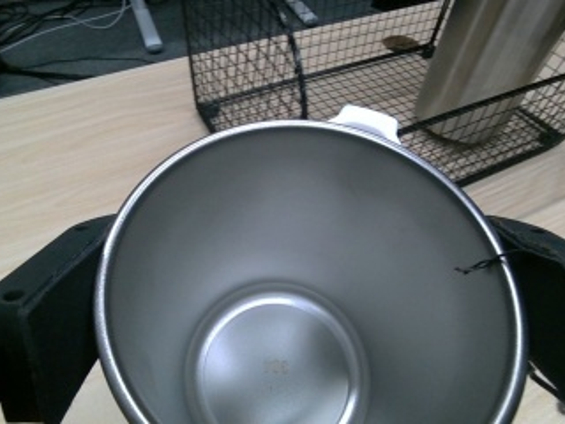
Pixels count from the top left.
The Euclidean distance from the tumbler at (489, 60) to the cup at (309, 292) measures 29.2 cm.
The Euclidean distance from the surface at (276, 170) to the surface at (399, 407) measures 6.4 cm.
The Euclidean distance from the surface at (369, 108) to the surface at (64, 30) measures 177.8 cm.
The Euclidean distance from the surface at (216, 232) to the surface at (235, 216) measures 0.6 cm.
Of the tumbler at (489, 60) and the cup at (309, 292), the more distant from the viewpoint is the tumbler.
